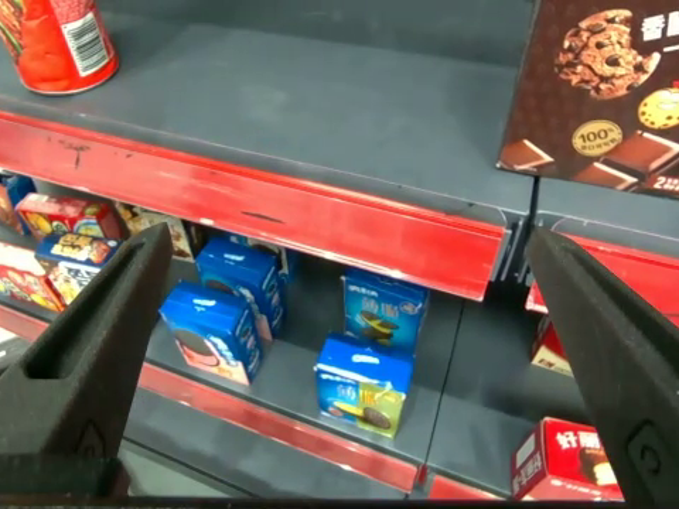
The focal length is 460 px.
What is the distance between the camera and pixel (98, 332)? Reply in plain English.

As far as I can tell, pixel (98, 332) is 8.3 cm from the camera.

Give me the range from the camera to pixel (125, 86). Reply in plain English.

Looking through the camera, pixel (125, 86) is about 31.4 cm away.

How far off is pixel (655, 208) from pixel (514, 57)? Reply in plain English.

The direct distance between pixel (514, 57) and pixel (655, 208) works out to 15.9 cm.

